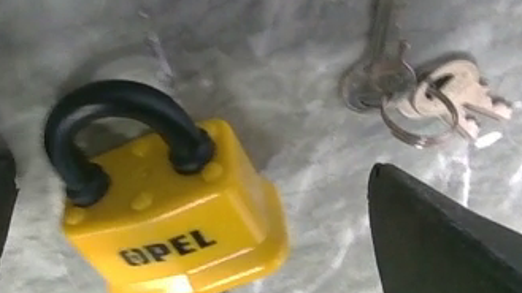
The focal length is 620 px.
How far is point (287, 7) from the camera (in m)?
0.136
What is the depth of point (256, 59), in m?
0.145
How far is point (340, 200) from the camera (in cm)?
19.5
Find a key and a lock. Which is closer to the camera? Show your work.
Key: pixel (381, 75), depth ~ 15.7 cm
Lock: pixel (173, 214), depth ~ 13.5 cm
Comparison: 13.5 < 15.7
Closer to the camera: lock
